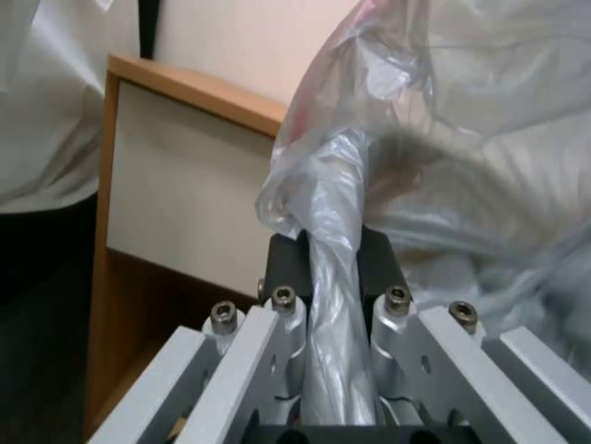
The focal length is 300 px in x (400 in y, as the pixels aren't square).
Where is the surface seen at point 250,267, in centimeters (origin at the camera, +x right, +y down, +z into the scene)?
(-5.2, 4.0, 34.8)

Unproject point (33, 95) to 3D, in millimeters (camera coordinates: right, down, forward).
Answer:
(-253, -90, 286)

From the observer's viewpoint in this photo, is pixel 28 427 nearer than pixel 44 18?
No

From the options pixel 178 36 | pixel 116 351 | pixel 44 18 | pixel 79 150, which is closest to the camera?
pixel 44 18

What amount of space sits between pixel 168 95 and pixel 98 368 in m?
0.296

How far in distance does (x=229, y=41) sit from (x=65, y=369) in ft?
1.769

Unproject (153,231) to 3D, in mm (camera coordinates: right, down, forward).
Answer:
(-162, 9, 340)

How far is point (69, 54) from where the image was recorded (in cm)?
32.4

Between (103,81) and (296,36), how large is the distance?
1.182 ft

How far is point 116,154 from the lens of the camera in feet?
1.043

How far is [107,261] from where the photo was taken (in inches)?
14.20

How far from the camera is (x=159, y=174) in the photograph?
32.2cm

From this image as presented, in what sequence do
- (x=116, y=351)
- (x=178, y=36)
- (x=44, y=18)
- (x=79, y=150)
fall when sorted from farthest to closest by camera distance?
1. (x=178, y=36)
2. (x=116, y=351)
3. (x=79, y=150)
4. (x=44, y=18)

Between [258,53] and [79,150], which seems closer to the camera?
[79,150]

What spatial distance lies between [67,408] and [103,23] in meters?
0.442

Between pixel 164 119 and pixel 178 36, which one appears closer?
pixel 164 119

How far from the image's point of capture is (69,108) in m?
0.334

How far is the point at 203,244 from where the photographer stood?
342mm

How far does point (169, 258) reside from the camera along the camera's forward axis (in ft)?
1.144

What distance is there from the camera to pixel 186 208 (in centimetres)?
33.1

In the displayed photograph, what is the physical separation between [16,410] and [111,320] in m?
0.201

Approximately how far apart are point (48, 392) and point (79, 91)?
37.8 centimetres

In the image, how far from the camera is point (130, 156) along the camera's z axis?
0.318 meters
